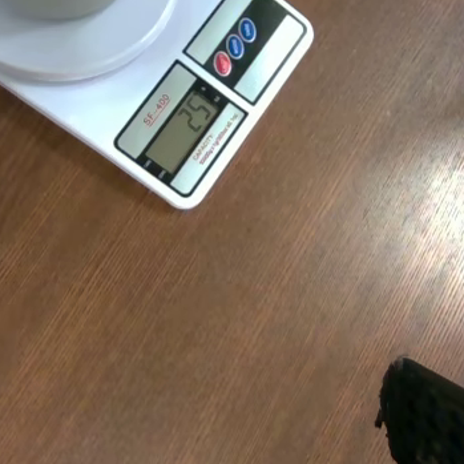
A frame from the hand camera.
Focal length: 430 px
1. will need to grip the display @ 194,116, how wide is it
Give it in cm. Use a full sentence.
Measured across, the display @ 194,116 comes to 2.0 cm.
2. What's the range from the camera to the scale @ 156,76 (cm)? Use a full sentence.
In this image, the depth of the scale @ 156,76 is roughly 26.3 cm.
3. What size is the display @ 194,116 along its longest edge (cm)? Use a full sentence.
The physical length of the display @ 194,116 comes to roughly 5.0 cm.
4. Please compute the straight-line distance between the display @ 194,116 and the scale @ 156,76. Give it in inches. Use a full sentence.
The direct distance between the display @ 194,116 and the scale @ 156,76 works out to 1.3 in.
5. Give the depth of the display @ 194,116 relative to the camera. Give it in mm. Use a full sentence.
The display @ 194,116 appears at a camera distance of 265 mm.
